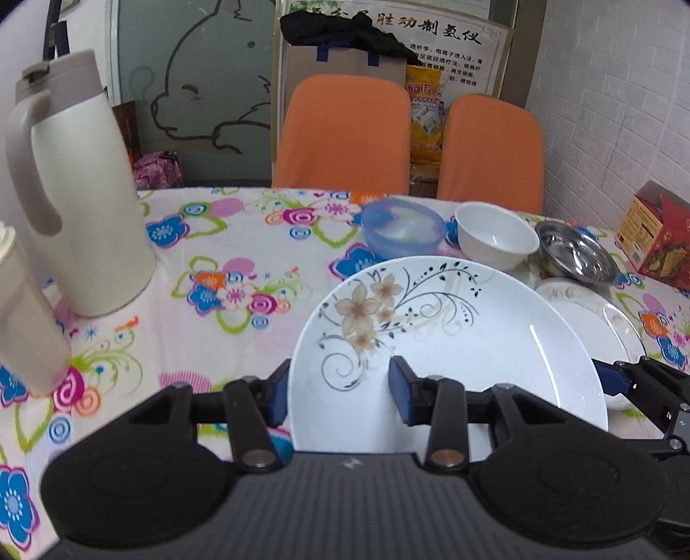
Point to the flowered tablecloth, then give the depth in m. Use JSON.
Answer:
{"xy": [216, 293], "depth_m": 0.300}

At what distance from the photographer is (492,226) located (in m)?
0.406

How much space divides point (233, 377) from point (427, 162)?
3.828ft

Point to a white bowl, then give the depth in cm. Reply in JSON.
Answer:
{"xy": [496, 235], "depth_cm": 40.8}

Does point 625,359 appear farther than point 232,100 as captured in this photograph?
No

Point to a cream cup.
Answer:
(22, 319)

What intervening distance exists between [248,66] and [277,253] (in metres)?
1.185

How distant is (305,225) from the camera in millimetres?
403

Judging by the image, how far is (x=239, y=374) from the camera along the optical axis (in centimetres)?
23.8

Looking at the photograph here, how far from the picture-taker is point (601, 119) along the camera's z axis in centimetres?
68.6

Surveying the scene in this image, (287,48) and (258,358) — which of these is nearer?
(258,358)

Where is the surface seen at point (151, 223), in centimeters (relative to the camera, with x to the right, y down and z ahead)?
(-28.9, -8.9, 38.2)

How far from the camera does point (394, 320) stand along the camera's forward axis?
0.169 meters

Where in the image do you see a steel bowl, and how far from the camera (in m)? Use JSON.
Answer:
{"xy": [576, 256], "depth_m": 0.385}

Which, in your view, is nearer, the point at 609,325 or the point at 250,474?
the point at 250,474

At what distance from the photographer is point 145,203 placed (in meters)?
0.424

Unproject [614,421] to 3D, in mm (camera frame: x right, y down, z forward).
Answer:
(255, 133, 219)

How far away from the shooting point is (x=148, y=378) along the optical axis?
0.720ft

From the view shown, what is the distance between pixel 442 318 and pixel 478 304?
25 millimetres

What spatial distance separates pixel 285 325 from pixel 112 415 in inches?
6.96

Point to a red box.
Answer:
(658, 237)

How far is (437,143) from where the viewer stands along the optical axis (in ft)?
3.794

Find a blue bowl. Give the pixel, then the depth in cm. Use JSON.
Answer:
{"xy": [403, 228], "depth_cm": 38.4}
